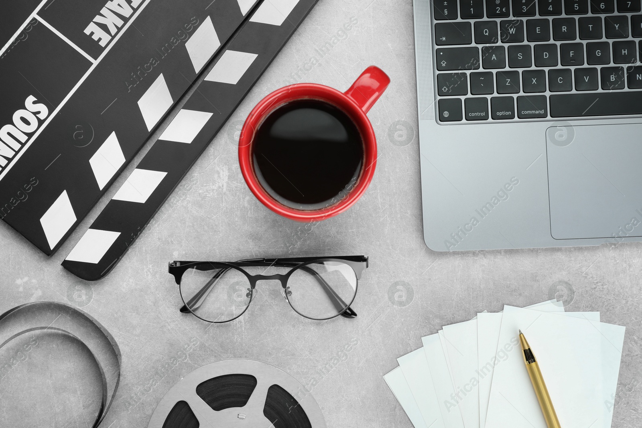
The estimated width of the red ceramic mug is 3.3 inches.
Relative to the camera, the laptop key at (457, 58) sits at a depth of 12.9 inches.
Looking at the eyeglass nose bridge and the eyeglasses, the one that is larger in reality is the eyeglasses.
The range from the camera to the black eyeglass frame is 13.3 inches.
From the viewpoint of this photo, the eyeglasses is 13.4 inches away.
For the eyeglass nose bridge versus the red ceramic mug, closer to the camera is the red ceramic mug.
